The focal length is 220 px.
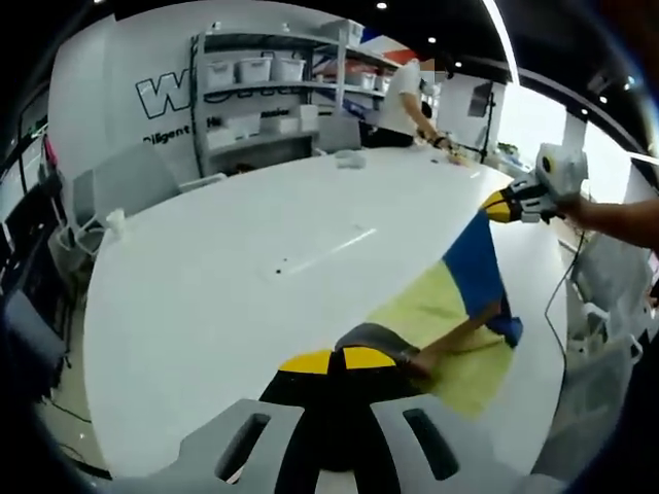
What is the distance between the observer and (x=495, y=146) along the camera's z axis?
253.6 cm

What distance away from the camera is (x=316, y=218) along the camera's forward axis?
1.799 feet

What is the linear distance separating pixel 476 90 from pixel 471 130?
2832 mm

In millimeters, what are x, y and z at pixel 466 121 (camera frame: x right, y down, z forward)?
(2938, -2741, 3570)

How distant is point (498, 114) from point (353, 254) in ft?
19.234

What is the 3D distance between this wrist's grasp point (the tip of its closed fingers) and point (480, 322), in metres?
0.173

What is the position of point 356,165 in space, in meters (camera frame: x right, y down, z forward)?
(0.102, -0.354, 0.903)

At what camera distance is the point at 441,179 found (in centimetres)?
89.8

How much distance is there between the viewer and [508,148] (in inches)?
98.56

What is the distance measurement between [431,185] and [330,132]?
1.528m

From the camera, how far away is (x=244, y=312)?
12.38 inches

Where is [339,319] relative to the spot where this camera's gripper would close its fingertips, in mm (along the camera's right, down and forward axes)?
(11, 60, 193)

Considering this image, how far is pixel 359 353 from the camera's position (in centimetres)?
9.5

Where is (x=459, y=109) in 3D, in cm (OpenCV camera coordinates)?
(286.5, -310.6, 362.3)

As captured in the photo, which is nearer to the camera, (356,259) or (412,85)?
(356,259)

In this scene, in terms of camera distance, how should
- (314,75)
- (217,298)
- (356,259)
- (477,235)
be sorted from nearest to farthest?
(477,235), (217,298), (356,259), (314,75)

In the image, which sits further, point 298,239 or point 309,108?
point 309,108

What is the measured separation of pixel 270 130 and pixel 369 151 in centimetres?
139.2

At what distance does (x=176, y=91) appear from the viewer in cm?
133.8

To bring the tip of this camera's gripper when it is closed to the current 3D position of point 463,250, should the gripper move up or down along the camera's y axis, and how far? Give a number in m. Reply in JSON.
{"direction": "up", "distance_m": 0.045}

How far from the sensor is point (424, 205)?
65.2cm

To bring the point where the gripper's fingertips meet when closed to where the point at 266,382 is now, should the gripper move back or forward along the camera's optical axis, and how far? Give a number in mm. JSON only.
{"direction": "forward", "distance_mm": 105}

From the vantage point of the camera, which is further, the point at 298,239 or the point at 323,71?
the point at 323,71

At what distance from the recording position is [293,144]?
102.40 inches

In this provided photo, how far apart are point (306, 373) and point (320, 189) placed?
2.171 ft

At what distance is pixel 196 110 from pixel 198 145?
0.401 metres

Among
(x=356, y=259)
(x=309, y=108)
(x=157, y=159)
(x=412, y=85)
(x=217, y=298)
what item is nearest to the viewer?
(x=217, y=298)
